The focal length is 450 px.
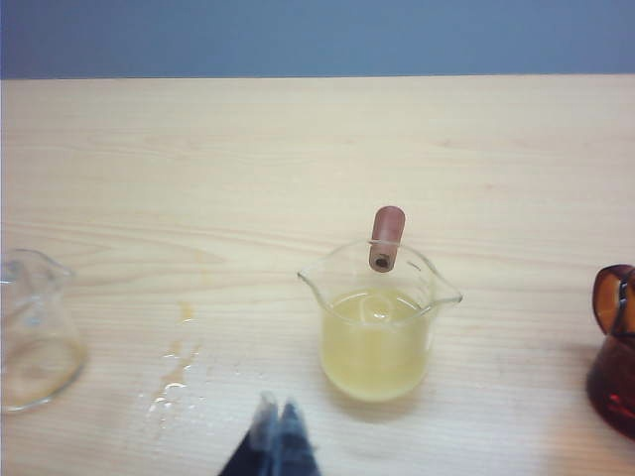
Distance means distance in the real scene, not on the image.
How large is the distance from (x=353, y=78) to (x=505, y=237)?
1.208 ft

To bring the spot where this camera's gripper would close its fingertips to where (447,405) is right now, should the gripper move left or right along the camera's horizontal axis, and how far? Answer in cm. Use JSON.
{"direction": "right", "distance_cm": 6.8}

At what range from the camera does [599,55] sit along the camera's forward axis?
547 mm

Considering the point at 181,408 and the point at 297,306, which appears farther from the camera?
the point at 297,306

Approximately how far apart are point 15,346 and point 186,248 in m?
0.12

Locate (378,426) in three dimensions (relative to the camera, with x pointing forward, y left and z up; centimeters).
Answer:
(20.9, -2.5, -8.8)

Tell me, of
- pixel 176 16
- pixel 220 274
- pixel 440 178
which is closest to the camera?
pixel 220 274

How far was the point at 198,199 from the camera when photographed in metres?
0.38

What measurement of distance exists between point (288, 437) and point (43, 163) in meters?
0.39

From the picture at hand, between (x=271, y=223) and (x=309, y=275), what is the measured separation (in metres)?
0.07

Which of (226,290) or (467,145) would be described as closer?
(226,290)

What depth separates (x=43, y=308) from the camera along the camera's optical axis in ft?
0.92

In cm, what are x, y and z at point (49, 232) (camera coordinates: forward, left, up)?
(35.0, 21.2, 0.3)

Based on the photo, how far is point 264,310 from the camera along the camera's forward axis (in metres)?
0.27

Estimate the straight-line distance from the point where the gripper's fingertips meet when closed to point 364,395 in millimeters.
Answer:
136

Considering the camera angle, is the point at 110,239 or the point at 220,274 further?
the point at 110,239

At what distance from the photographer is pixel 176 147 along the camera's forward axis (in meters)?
0.46

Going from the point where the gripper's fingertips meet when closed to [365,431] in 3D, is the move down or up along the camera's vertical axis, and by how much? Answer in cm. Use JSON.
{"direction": "down", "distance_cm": 5.2}

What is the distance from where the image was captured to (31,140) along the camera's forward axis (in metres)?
0.49

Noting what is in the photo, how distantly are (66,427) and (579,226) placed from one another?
0.34 metres

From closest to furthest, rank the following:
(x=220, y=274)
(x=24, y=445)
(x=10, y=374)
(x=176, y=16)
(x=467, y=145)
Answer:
(x=24, y=445) → (x=10, y=374) → (x=220, y=274) → (x=467, y=145) → (x=176, y=16)

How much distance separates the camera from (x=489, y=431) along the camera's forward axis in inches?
8.06

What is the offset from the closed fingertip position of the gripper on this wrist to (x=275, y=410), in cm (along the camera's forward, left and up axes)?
(12.2, 1.4, -4.7)

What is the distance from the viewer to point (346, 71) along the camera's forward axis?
1.961 ft

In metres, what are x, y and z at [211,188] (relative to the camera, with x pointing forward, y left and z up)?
(0.393, 0.097, 0.042)

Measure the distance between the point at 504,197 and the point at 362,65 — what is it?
0.31m

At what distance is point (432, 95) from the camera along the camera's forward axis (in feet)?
1.79
